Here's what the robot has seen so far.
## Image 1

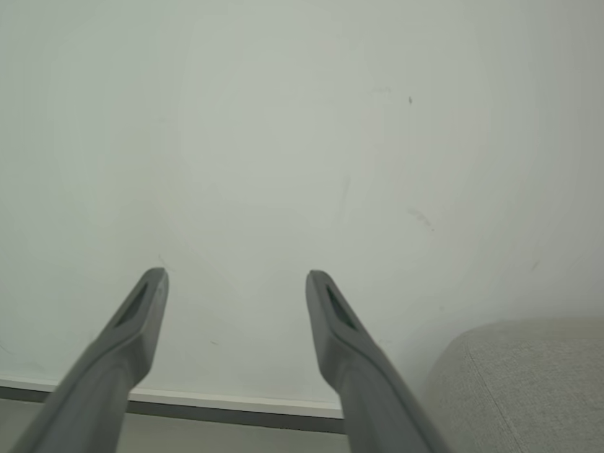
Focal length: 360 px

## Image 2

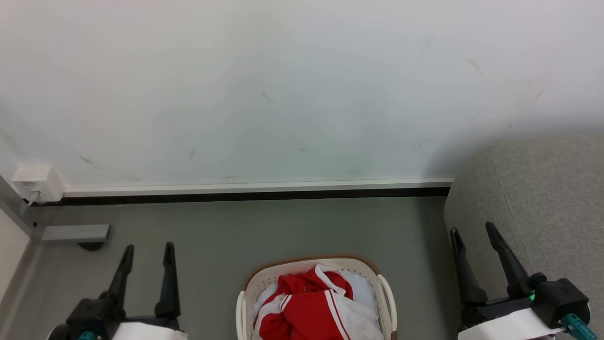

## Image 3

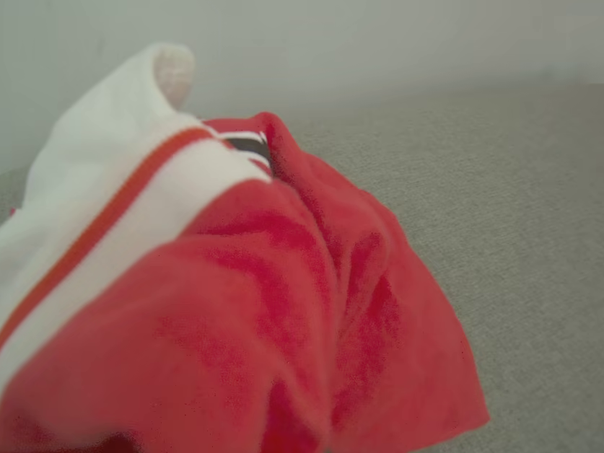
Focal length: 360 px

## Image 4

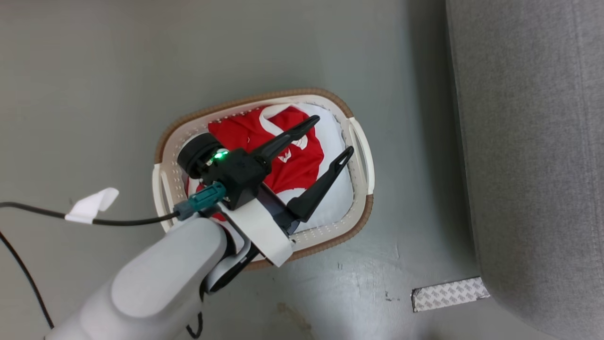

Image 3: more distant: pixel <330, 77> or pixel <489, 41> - pixel <489, 41>
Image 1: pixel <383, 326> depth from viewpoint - 615 millimeters
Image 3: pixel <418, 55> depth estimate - 416 millimeters
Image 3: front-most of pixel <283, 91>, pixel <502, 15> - pixel <283, 91>
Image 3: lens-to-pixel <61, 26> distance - 257 millimeters
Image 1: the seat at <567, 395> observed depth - 326 millimeters
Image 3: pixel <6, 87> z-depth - 265 millimeters
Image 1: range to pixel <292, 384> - 666 millimeters
